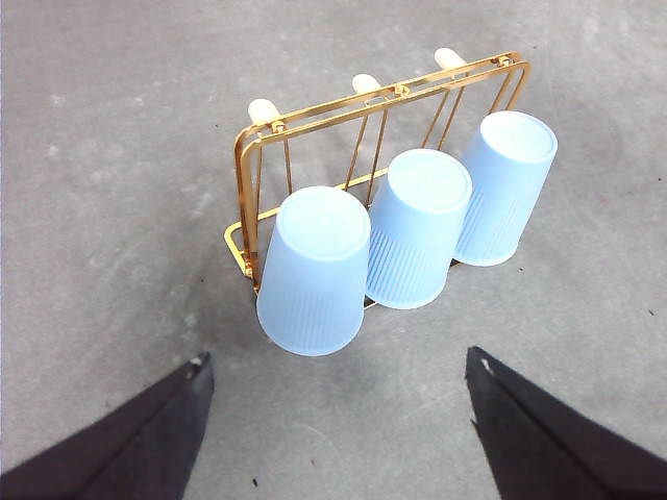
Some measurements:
Prompt: What is the Euclidean distance from the gripper fingertips to the blue cup @ x=508, y=156 in meters?
Response: 0.256

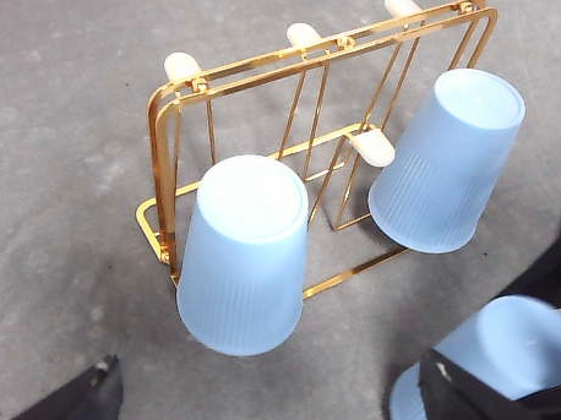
Prompt: What is the Euclidean distance from the gripper fingertips to the blue cup @ x=430, y=195 in meters?
Response: 0.276

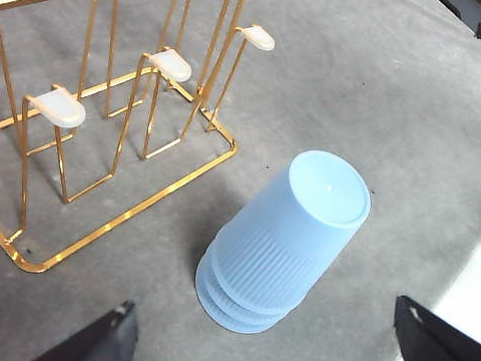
Prompt: What is the Euclidean distance from the gripper fingertips to the blue cup in meters?
Response: 0.169

